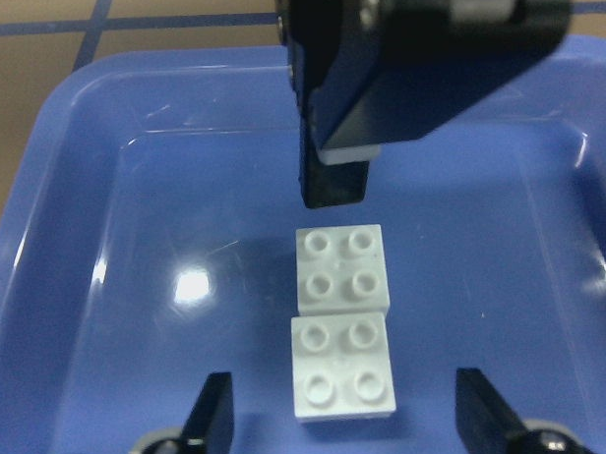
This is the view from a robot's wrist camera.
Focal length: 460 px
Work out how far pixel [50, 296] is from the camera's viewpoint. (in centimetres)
17 cm
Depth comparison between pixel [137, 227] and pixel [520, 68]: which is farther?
pixel [137, 227]
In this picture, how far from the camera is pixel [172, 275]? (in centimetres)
19 cm
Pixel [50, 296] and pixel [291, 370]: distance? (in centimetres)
9 cm
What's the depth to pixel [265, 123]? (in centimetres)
22 cm
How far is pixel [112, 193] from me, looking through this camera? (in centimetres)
21 cm
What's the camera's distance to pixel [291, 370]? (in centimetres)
17 cm
